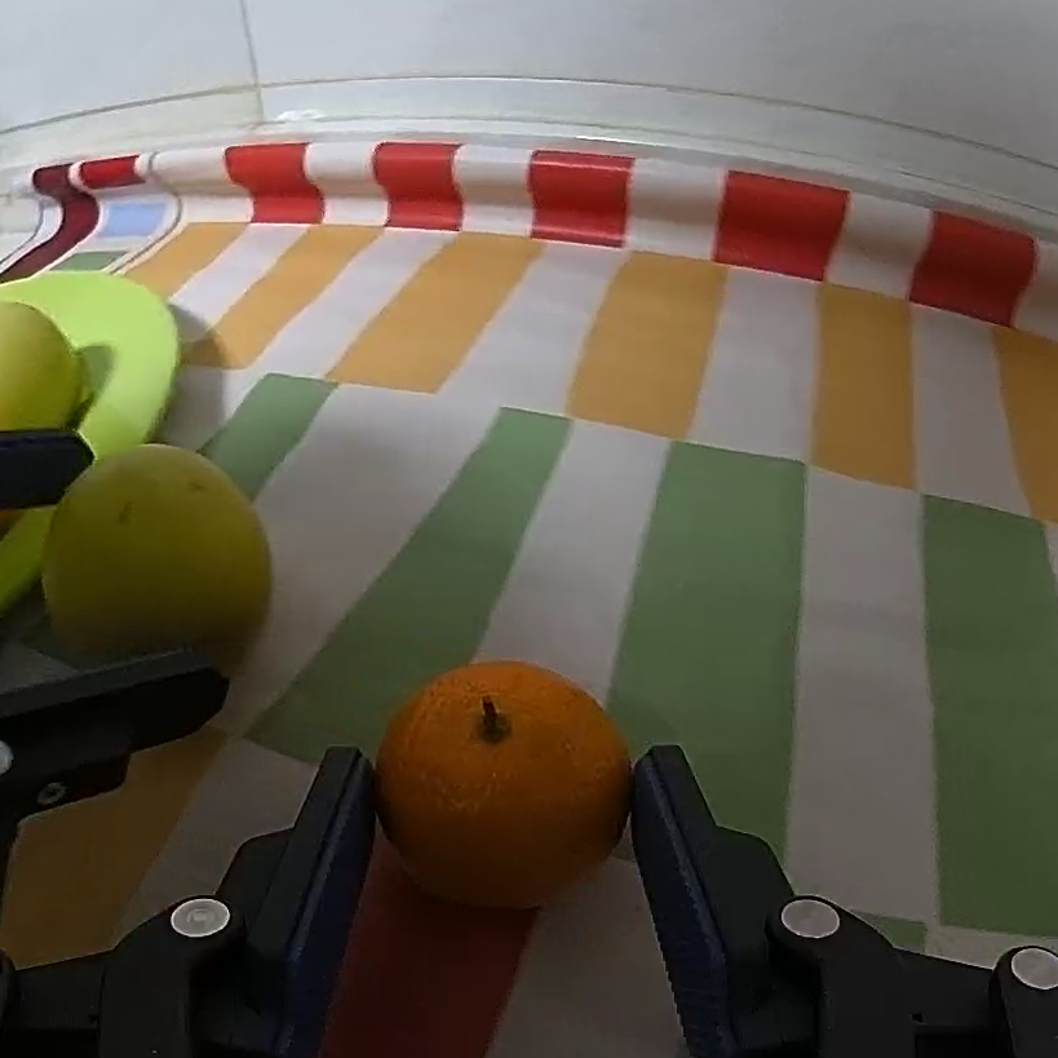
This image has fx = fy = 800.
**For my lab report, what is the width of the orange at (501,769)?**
0.037 metres

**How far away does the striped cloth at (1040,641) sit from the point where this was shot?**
0.155 metres

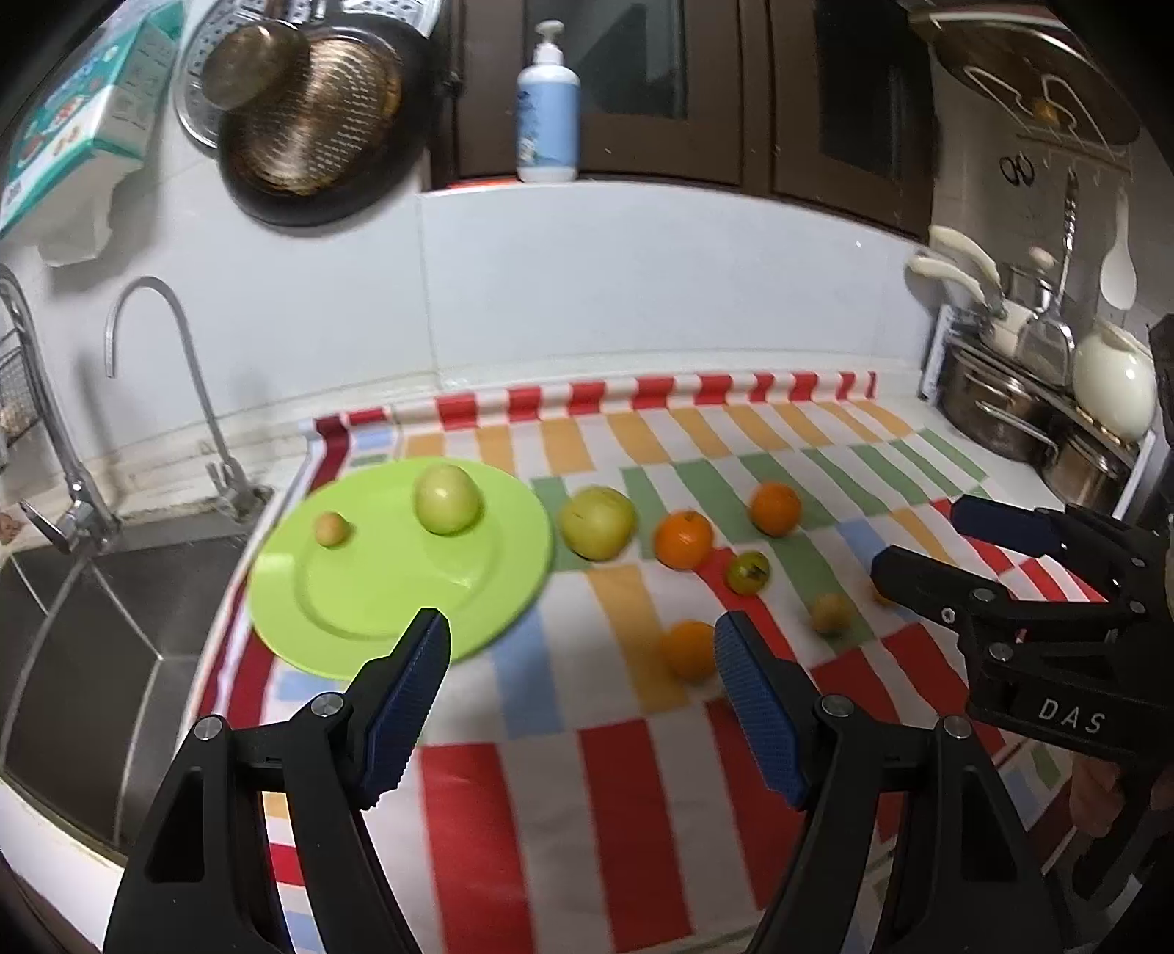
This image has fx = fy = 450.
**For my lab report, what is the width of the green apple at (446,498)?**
0.049 metres

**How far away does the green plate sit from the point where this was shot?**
0.254 metres

